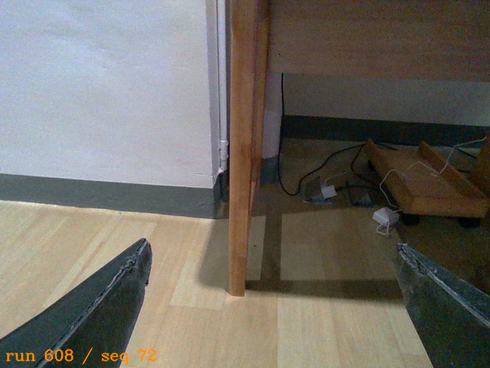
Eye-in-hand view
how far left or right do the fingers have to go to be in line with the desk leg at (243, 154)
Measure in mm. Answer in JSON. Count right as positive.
{"right_mm": -11}
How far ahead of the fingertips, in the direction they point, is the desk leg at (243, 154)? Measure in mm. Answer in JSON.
{"answer_mm": 383}
